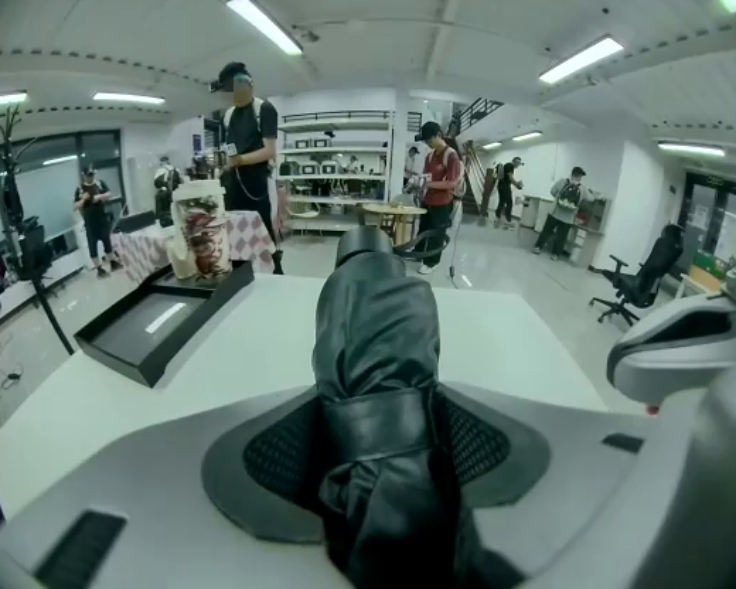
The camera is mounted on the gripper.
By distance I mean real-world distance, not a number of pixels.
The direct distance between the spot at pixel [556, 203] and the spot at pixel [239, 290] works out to 171 inches.
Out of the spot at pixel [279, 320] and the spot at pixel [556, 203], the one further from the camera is the spot at pixel [556, 203].
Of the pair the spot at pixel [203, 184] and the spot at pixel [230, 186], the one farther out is the spot at pixel [230, 186].
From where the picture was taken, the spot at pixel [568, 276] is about 97 inches away.
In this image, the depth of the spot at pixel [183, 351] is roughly 10 inches.
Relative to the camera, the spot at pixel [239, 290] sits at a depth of 15 inches.
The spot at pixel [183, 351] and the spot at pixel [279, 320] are 6 inches apart.
